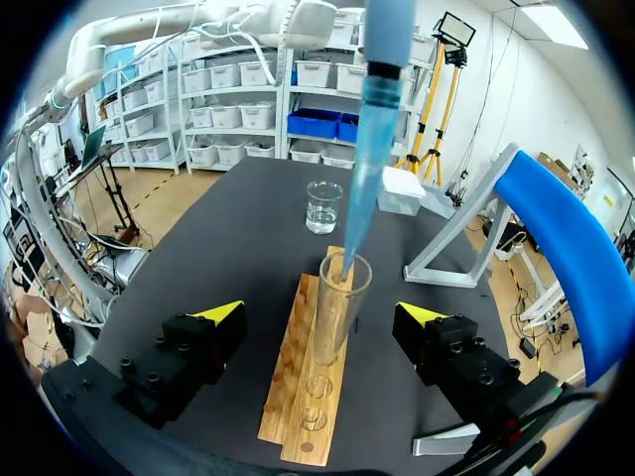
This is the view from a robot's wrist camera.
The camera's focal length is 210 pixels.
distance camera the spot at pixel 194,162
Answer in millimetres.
1950 millimetres
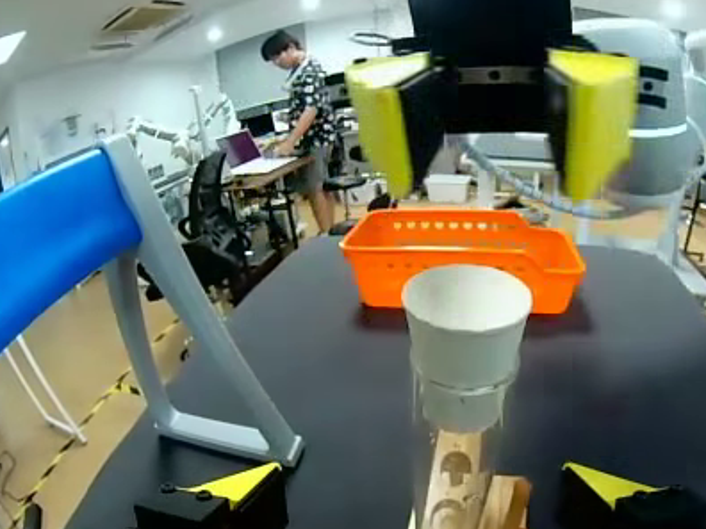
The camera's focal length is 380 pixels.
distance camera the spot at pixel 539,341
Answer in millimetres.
373 millimetres
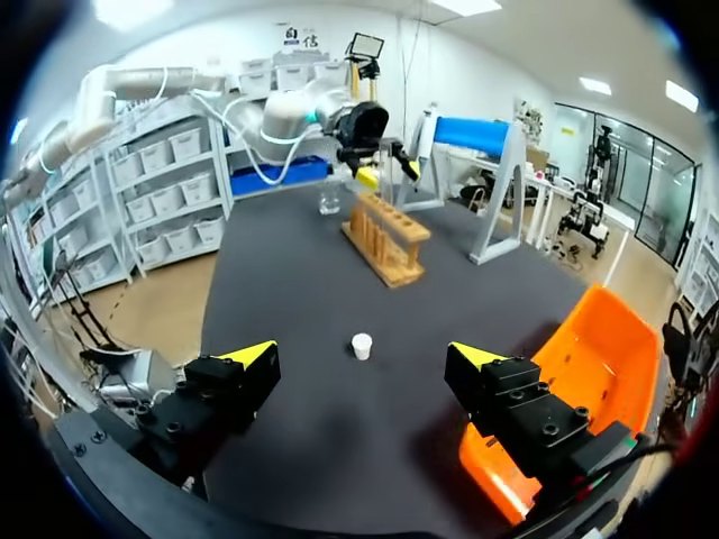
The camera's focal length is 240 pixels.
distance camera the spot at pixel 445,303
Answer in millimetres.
334 millimetres
